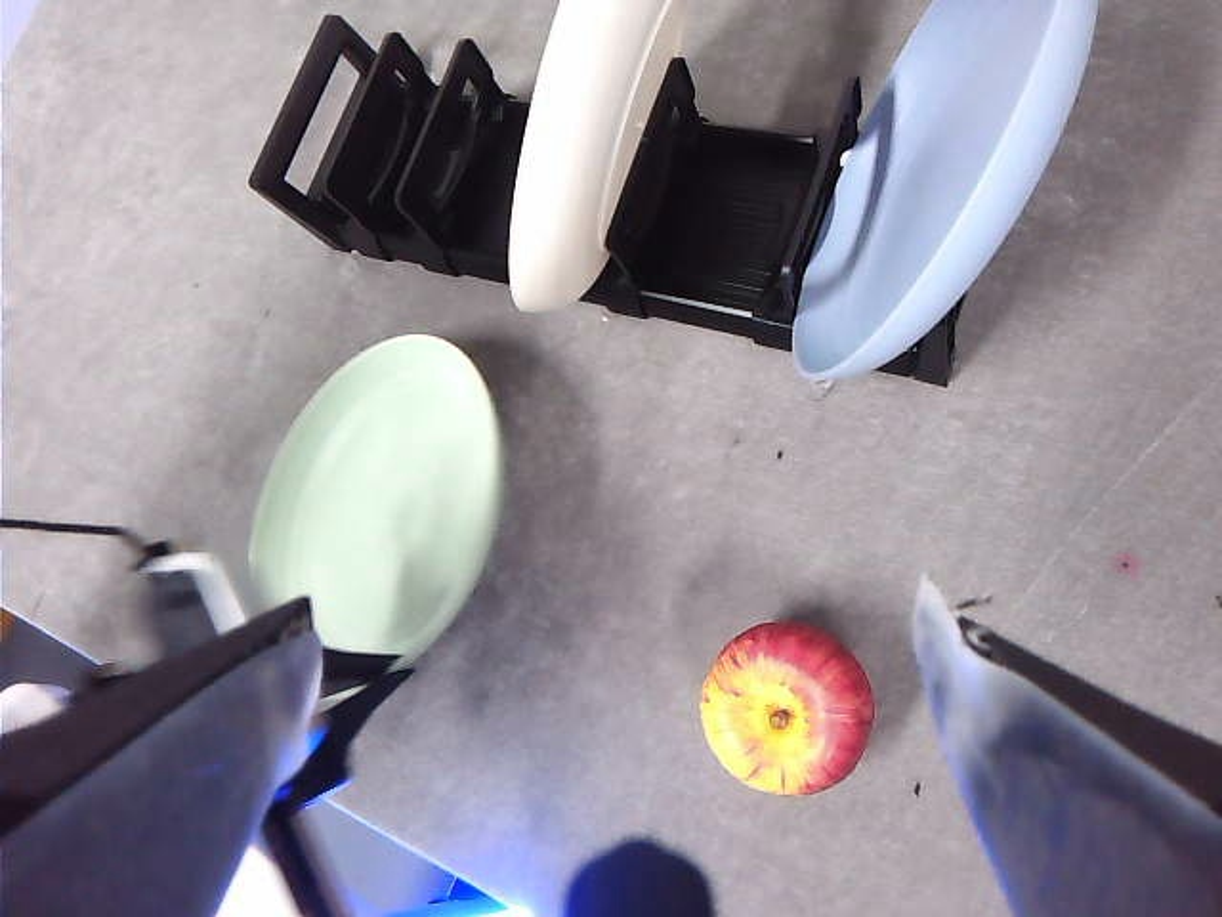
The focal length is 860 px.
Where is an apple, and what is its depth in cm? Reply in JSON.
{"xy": [787, 702], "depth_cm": 34.8}
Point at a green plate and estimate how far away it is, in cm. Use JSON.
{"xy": [379, 505], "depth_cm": 50.6}
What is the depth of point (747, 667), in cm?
35.5
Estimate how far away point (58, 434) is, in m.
0.608
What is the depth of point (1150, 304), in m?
0.397
